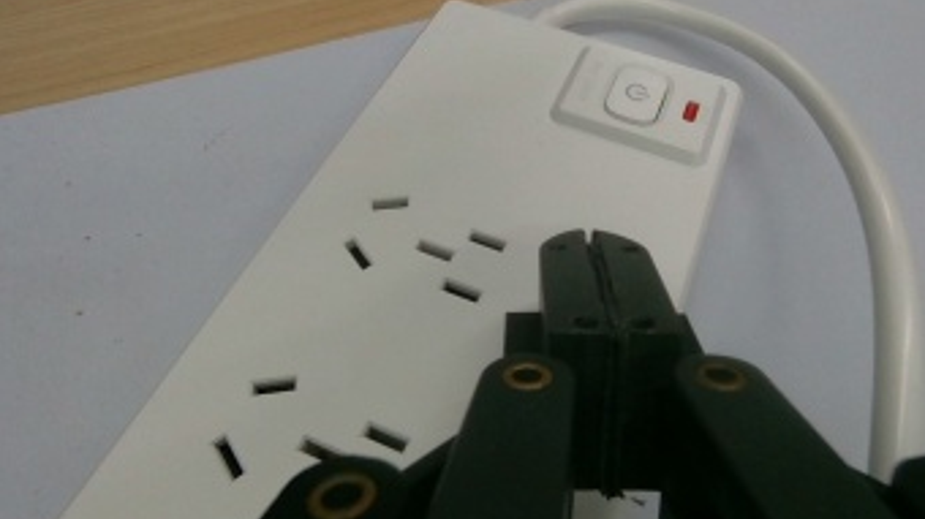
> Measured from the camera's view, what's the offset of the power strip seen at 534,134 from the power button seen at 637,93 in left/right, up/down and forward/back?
0.025 metres left, 0.011 metres down, 0.004 metres back
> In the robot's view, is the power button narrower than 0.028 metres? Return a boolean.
True
